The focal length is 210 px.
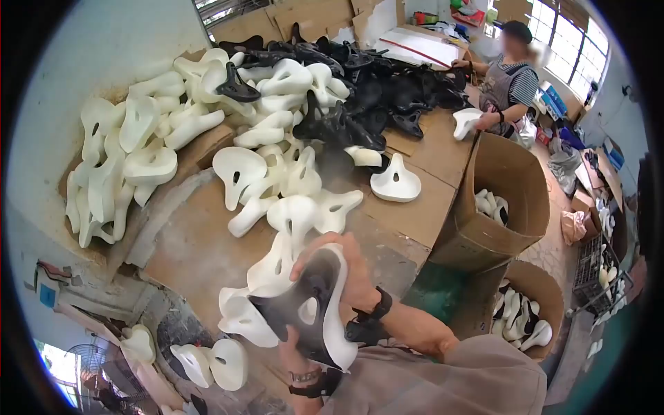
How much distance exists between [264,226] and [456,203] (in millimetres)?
939

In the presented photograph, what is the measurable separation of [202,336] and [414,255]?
979 millimetres

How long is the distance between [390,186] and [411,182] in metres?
0.113

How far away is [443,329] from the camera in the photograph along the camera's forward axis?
0.321 meters

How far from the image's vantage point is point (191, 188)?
720 millimetres

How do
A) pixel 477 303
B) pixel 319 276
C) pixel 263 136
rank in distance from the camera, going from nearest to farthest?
pixel 319 276 → pixel 263 136 → pixel 477 303

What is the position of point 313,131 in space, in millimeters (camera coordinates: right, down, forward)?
(-84, -381, 1015)

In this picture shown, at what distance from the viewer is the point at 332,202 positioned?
2.916 ft

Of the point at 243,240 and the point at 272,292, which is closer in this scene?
the point at 272,292

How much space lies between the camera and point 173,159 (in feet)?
1.859

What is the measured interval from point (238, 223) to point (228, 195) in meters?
0.166

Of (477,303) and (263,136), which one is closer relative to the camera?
(263,136)

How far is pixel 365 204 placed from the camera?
0.931 m

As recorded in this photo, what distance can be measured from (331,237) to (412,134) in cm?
106.7

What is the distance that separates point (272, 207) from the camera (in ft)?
2.771

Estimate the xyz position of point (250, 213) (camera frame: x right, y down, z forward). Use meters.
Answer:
(-0.285, 0.021, 0.718)

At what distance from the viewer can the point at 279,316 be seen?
354mm

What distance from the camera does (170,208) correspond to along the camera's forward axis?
25.76 inches

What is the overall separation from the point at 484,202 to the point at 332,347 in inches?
57.09

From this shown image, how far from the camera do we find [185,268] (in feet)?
2.481

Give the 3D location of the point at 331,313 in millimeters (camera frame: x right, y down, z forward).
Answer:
(2, 150, 273)

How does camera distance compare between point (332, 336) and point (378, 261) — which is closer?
point (332, 336)

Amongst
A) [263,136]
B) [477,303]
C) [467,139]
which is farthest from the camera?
[467,139]
